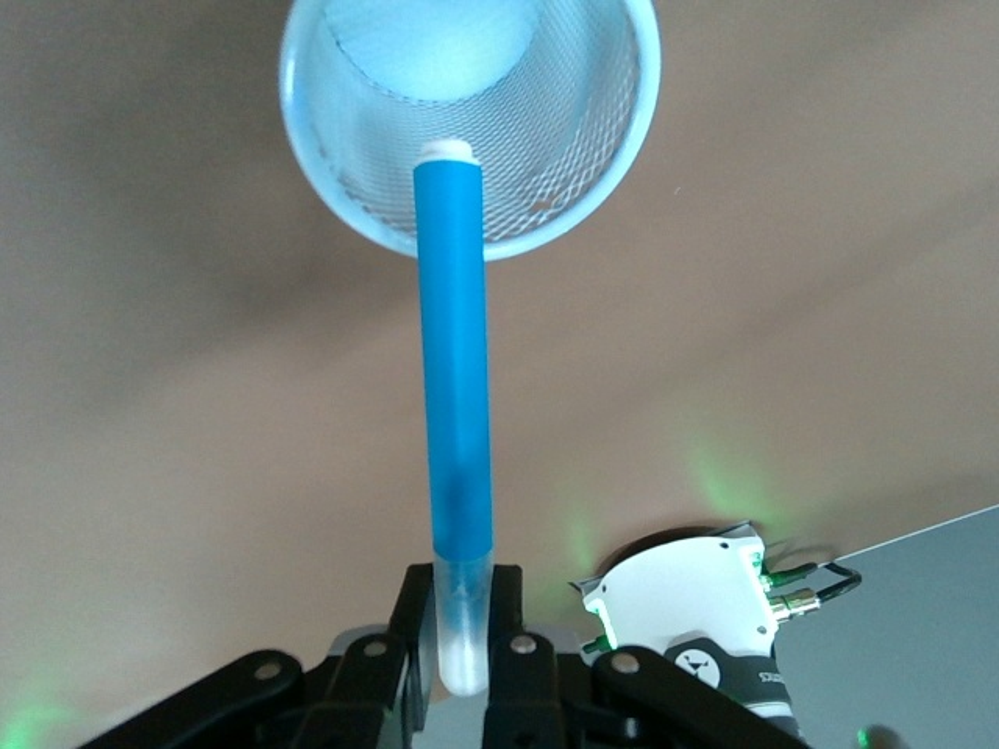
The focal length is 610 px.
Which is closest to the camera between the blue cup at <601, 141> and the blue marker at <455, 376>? In this photo, of the blue cup at <601, 141> and the blue marker at <455, 376>, the one closer to the camera is the blue marker.
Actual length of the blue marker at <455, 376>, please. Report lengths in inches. A ruler laid along the blue marker at <455, 376> would read about 5.1 in.
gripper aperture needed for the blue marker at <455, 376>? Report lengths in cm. To grasp the blue marker at <455, 376>, the gripper must open about 1.4 cm.
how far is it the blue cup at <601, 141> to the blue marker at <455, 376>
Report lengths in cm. The blue cup at <601, 141> and the blue marker at <455, 376> are 8.4 cm apart.
